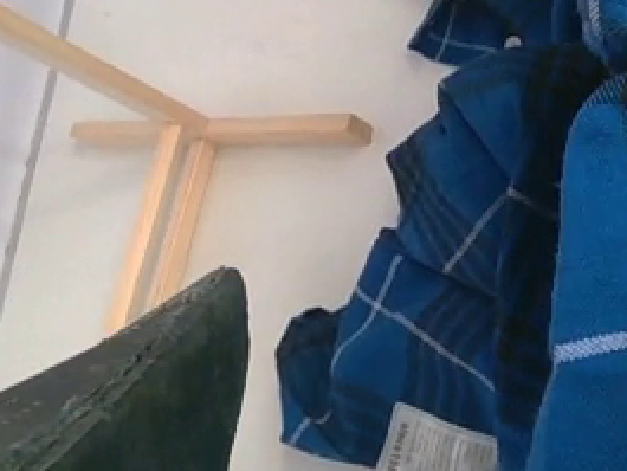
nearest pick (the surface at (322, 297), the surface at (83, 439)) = The surface at (83, 439).
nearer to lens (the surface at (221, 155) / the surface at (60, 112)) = The surface at (221, 155).
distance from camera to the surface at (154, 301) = 64 centimetres.
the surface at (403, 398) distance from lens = 44 centimetres.
